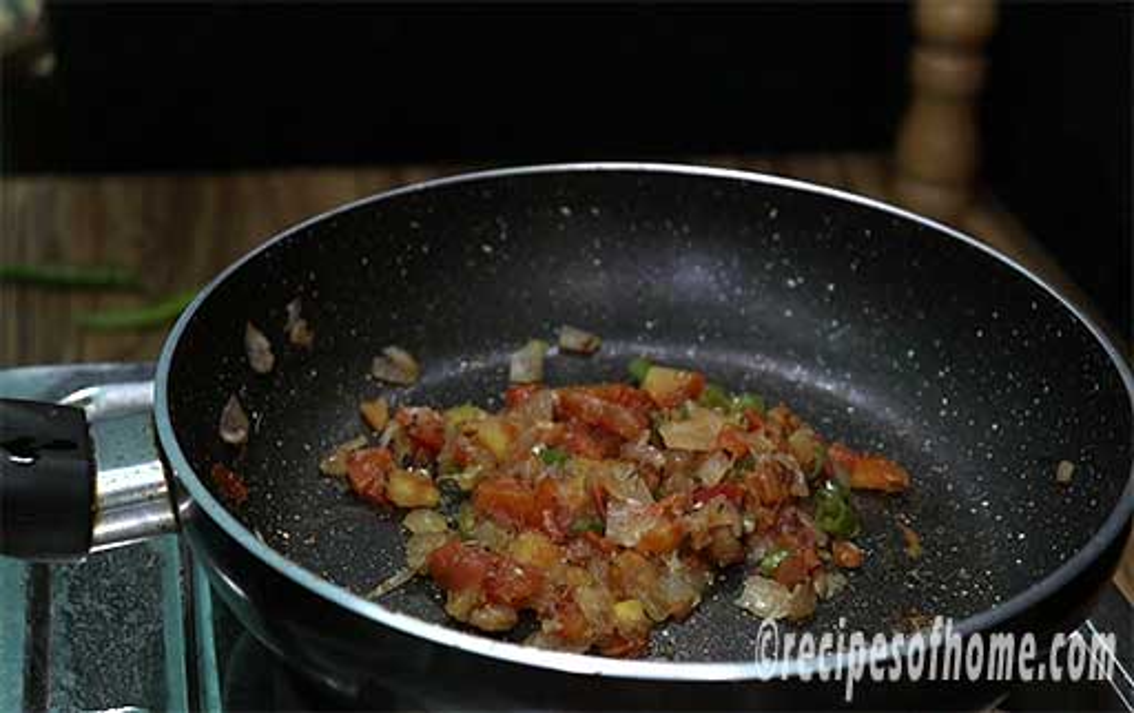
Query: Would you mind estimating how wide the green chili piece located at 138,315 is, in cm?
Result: 0.8 cm
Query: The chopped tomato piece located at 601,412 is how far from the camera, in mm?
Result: I'd estimate 612 mm.
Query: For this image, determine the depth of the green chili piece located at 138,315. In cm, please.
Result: I'd say 88.2 cm.
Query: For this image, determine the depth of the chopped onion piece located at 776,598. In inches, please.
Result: Looks like 22.0 in.
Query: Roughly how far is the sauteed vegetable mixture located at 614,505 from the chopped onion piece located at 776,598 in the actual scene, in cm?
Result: 4.5 cm or so.
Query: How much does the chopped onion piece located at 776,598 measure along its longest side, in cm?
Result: I make the chopped onion piece located at 776,598 about 1.8 cm.
